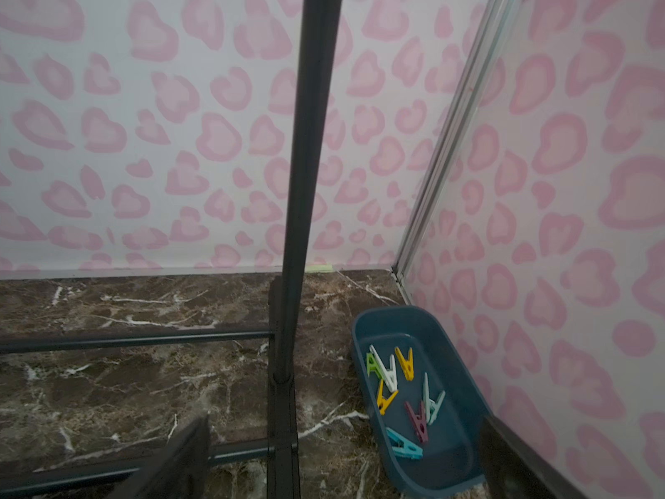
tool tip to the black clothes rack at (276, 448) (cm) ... 30.0
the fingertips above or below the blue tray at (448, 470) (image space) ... above
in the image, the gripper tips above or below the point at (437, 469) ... above
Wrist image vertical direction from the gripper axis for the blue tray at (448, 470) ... down
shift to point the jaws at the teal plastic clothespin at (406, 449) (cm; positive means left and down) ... -8.2, +30.3
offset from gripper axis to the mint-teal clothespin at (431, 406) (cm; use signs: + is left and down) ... -13.2, +30.2
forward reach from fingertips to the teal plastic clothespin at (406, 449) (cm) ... 16.3
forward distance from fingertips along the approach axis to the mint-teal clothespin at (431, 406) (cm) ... 22.2
